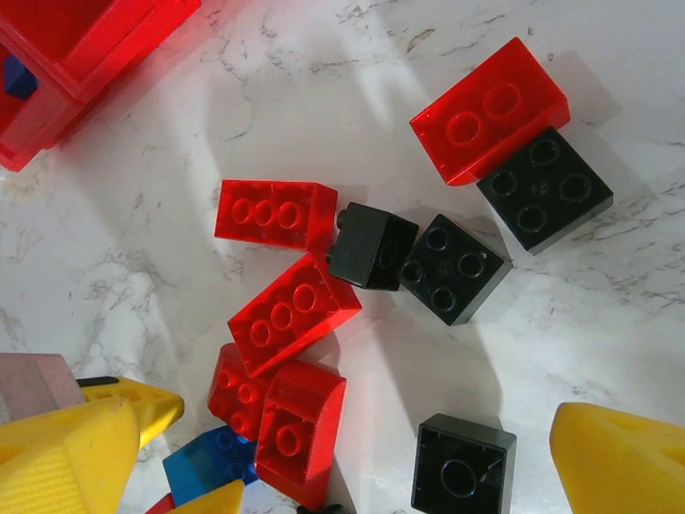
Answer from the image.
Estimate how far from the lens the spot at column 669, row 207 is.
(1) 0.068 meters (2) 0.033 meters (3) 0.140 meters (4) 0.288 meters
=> (3) 0.140 meters
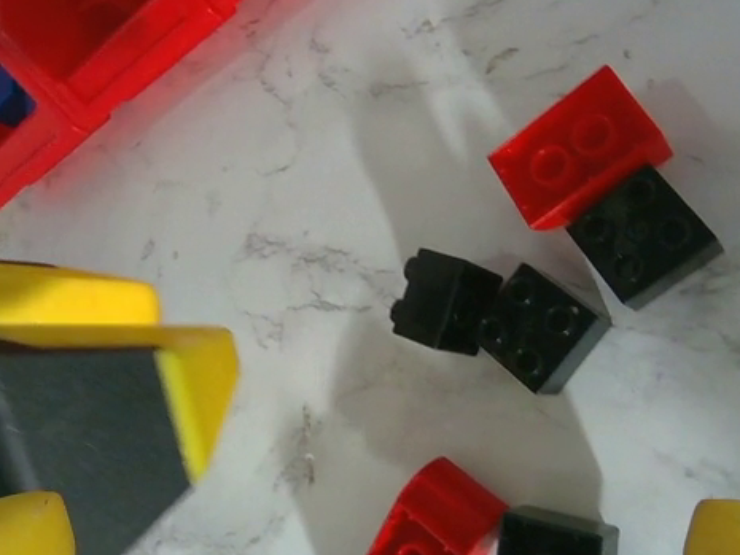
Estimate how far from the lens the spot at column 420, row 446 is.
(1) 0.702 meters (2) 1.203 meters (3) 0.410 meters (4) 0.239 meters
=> (4) 0.239 meters
